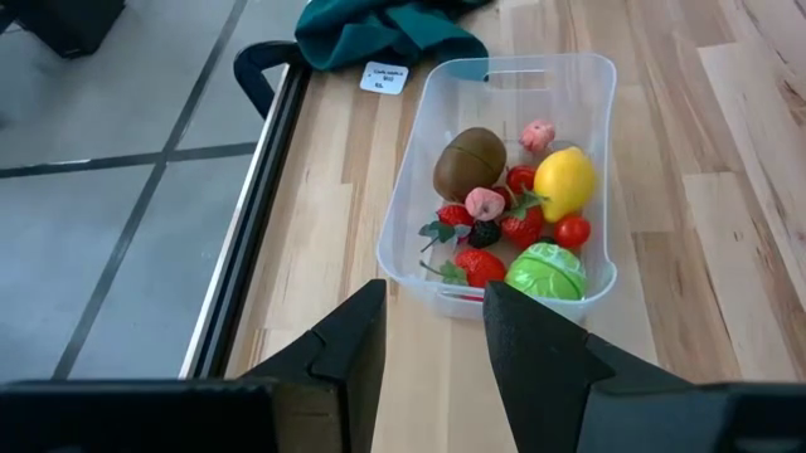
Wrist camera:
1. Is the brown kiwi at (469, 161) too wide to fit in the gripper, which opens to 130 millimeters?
no
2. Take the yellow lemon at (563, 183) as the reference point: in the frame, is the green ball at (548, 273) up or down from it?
down
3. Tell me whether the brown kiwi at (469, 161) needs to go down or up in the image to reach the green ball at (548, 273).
down
